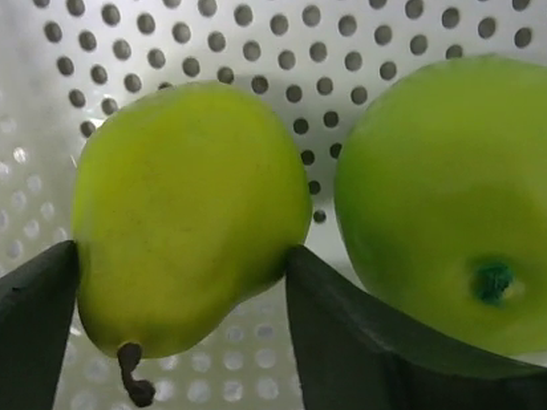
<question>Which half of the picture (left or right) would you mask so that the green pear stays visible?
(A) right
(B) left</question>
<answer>A</answer>
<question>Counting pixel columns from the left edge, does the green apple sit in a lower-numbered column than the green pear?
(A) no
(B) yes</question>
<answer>A</answer>
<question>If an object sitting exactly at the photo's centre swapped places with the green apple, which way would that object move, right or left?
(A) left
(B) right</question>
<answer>B</answer>
